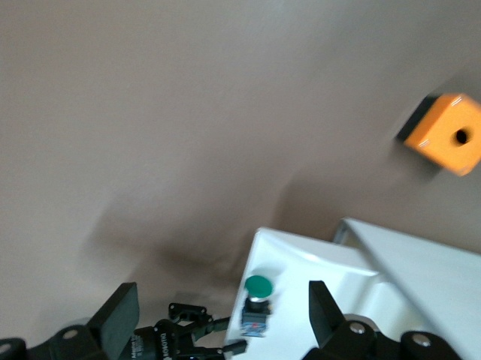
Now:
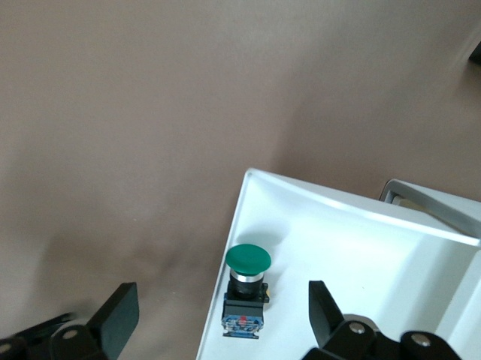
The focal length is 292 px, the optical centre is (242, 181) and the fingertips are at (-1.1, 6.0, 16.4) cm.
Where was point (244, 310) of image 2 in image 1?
[256, 319]
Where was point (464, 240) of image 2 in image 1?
[370, 274]
